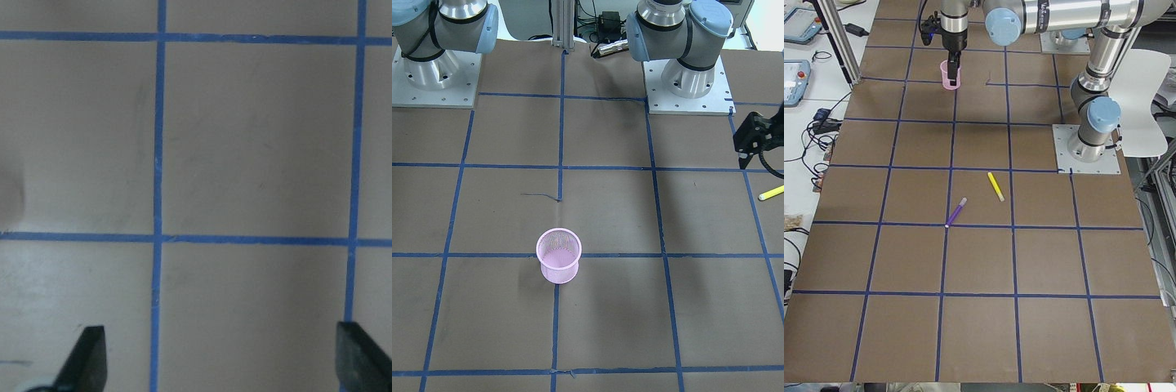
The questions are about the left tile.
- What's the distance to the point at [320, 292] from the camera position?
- ~47.2 cm
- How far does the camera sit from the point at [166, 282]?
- ~46.8 cm
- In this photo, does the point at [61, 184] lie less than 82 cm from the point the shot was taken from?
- Yep
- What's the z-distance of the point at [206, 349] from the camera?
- ~47.4 cm
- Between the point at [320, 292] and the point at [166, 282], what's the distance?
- ~19.1 cm
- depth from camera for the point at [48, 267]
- ~46.5 cm
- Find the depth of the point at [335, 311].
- ~47.3 cm
